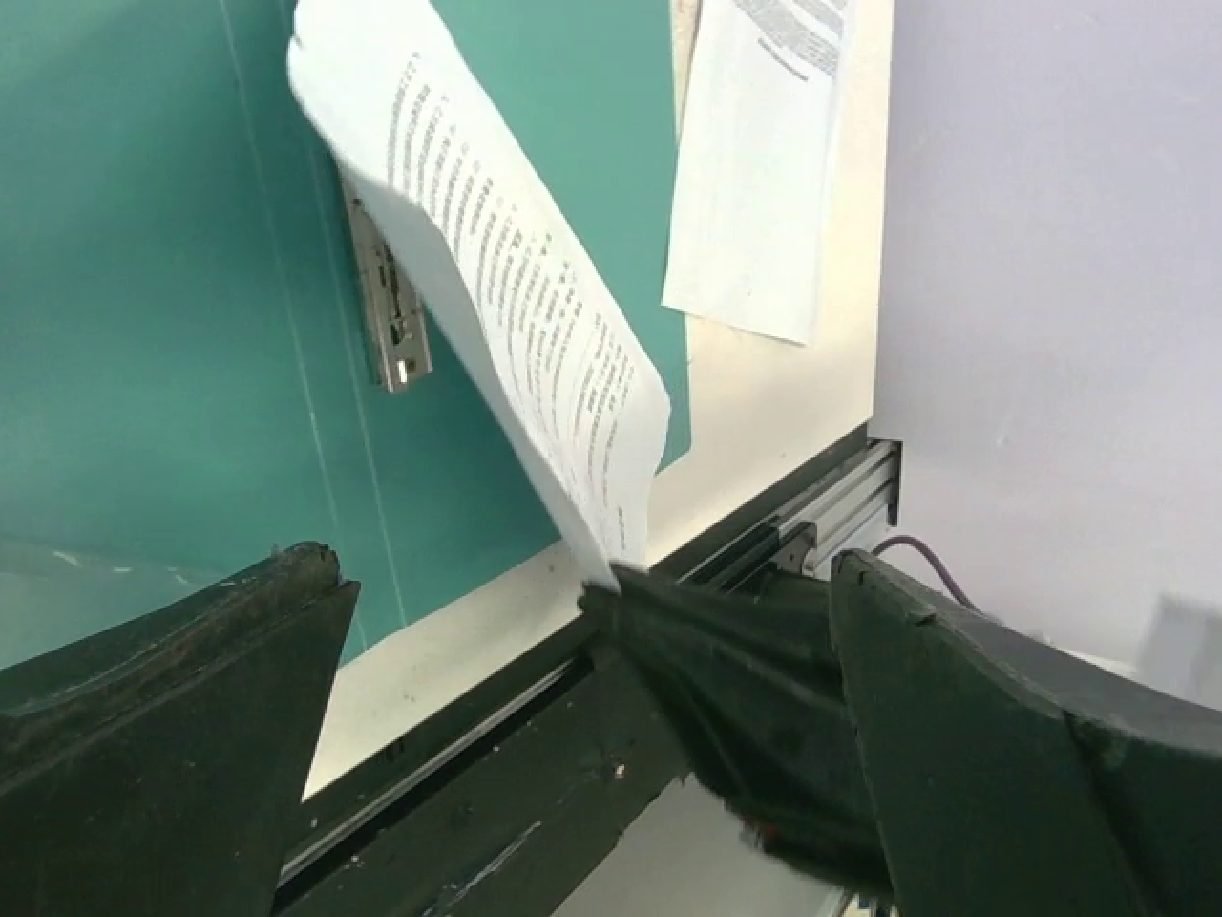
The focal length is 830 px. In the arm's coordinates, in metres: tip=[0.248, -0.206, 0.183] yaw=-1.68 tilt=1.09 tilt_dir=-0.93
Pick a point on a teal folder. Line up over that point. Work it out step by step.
Teal folder: at (100, 415)
Going straight down, the gripper lands at: (128, 442)
Gap right in the image ≈ -0.007 m
Gap up in the image ≈ 0.009 m
Image right, in the arm's axes = (cos(yaw), sin(yaw)) = (cos(-1.68), sin(-1.68)) = (-0.109, -0.994)
Image up, in the arm's axes = (-sin(yaw), cos(yaw)) = (0.994, -0.109)
Move = gap right × image right + gap up × image up = -0.007 × (-0.109, -0.994) + 0.009 × (0.994, -0.109) = (0.010, 0.006) m
Goal = tip + move = (0.248, -0.206) + (0.010, 0.006) = (0.258, -0.200) m
Length of the move = √(0.010² + 0.006²) = 0.012 m
Already lined up (within 0.02 m)? 0.012 < 0.02, so yes
